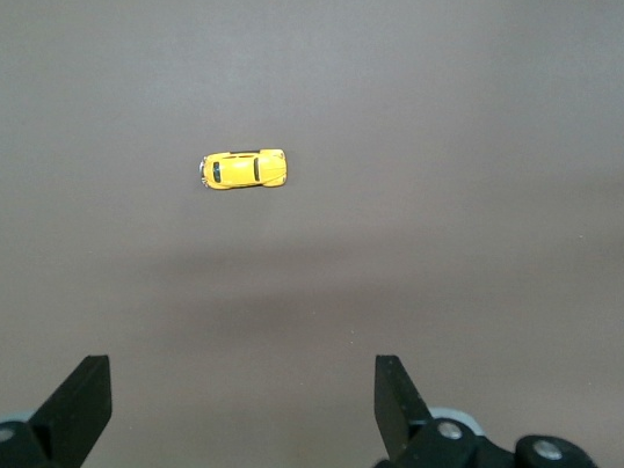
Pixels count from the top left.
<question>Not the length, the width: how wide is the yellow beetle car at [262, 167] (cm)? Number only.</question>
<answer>4.4</answer>
